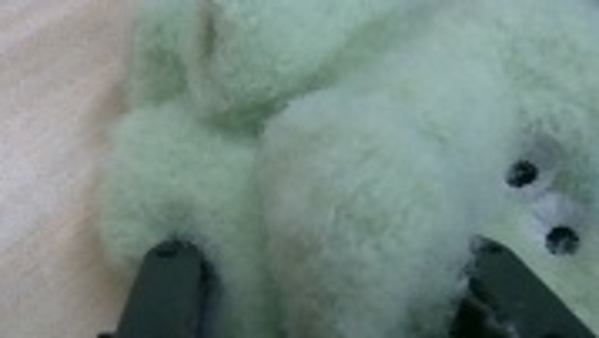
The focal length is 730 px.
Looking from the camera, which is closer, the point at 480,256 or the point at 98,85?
the point at 480,256

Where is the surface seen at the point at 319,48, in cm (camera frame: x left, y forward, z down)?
(-0.3, 10.5, -1.7)

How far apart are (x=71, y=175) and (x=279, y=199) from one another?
4.8cm

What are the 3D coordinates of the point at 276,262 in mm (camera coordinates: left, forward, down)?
(3, 80, 10)

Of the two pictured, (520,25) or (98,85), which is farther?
(98,85)

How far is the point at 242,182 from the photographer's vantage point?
8.8cm

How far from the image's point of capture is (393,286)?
74 mm

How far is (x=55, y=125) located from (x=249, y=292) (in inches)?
1.99

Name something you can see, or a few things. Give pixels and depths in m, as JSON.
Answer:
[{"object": "green fluff", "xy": [393, 125], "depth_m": 0.079}]

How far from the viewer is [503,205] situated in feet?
0.329

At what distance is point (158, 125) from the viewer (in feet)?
0.341

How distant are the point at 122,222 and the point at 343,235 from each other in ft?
0.143

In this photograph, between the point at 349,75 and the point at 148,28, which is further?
the point at 148,28

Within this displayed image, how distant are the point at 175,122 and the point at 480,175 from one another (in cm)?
4.1

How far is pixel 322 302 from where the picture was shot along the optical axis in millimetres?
75

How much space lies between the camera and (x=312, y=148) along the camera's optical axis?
0.076 metres

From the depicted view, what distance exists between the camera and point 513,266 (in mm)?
82

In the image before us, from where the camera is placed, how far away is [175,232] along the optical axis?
91mm
